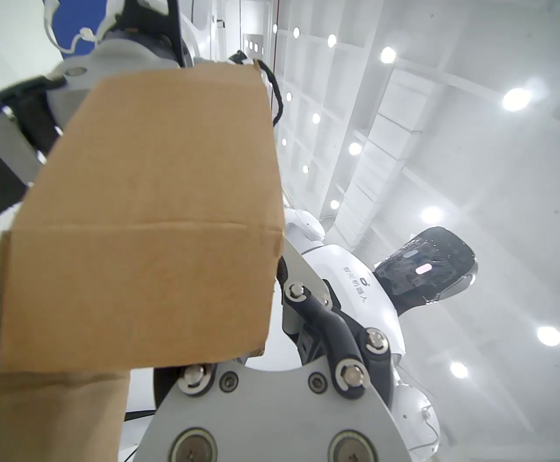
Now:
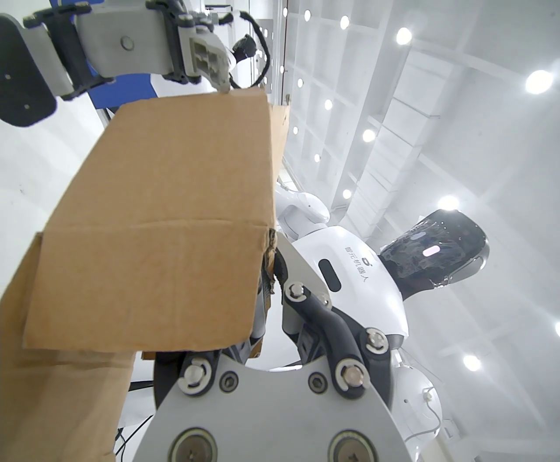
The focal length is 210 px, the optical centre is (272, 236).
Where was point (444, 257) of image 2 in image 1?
[436, 274]
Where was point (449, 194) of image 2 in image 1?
[432, 205]
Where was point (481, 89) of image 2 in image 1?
[461, 106]
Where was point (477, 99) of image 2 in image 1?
[458, 116]
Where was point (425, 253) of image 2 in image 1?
[418, 270]
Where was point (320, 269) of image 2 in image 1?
hidden
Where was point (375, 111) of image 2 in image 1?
[361, 126]
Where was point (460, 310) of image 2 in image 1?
[445, 318]
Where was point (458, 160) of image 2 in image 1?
[440, 173]
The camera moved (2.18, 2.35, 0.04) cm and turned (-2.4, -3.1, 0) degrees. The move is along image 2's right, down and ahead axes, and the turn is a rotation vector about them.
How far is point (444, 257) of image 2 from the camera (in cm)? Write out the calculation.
In image 1: (436, 274)
Lens distortion: too large to triangulate
Estimated depth: about 46.1 cm
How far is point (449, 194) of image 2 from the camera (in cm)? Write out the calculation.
In image 1: (432, 205)
Lens distortion: too large to triangulate
Estimated depth: about 338.7 cm
